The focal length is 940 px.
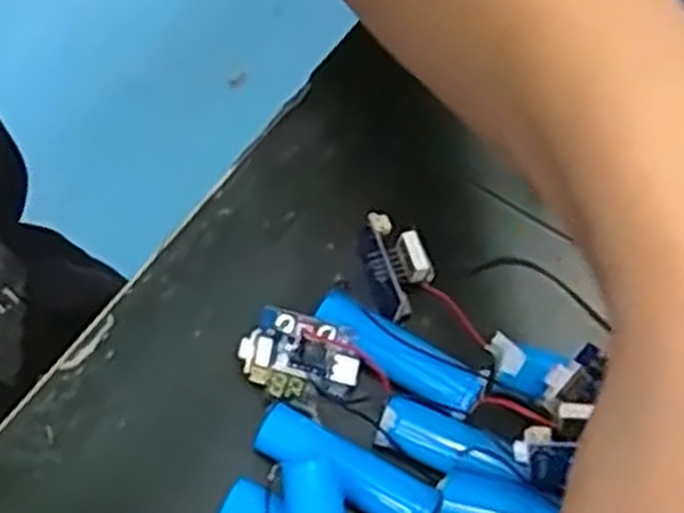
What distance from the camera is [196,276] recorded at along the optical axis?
28.9cm

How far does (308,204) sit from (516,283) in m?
0.069

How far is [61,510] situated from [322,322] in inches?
3.44

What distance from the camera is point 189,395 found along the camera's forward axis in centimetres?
26.8

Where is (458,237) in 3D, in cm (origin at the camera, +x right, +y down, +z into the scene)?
(3.6, -0.6, 29.5)

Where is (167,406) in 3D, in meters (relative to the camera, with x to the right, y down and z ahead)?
(-0.050, 0.043, 0.267)

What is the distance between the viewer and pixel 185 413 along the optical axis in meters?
0.267

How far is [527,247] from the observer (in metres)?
0.291

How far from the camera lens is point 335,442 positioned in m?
0.251

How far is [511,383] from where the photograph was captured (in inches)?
10.19

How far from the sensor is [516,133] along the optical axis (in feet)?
0.656

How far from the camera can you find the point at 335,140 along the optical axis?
0.310 meters

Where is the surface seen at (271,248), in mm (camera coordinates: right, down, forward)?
(-22, -2, 291)

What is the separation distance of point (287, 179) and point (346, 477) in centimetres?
10.1

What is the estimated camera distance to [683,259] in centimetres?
15.6

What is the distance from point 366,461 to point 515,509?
39 mm

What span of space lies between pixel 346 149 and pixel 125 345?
0.313 feet
